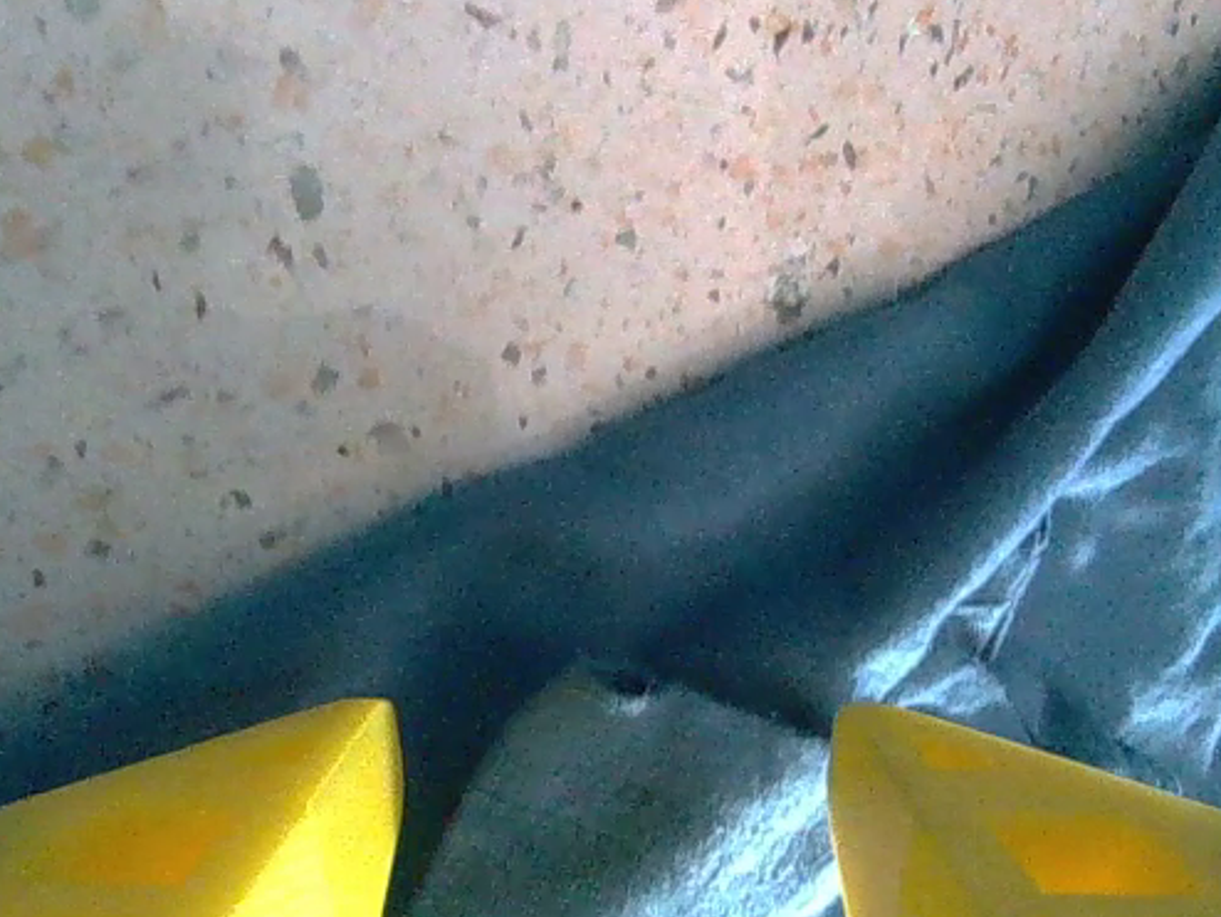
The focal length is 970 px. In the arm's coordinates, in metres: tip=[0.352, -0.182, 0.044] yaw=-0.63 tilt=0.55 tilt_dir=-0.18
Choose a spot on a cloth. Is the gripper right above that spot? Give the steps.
Cloth: pixel (1103, 386)
Spot straight below the gripper: (551, 684)
Gap right in the picture ≈ 0.081 m
Gap up in the picture ≈ 0.025 m
Picture right, in the arm's axes = (cos(yaw), sin(yaw)) = (cos(-0.63), sin(-0.63)) = (0.808, -0.589)
Picture up, in the arm's axes = (-sin(yaw), cos(yaw)) = (0.589, 0.808)
Move = gap right · picture right + gap up · picture up = 0.081 · (0.808, -0.589) + 0.025 · (0.589, 0.808) = (0.080, -0.028) m
New position = tip + move = (0.352, -0.182) + (0.080, -0.028) = (0.432, -0.210) m
Length of the move = √(0.080² + (-0.028)²) = 0.085 m
Lined up (within 0.02 m)? 0.085 ≥ 0.02, so no
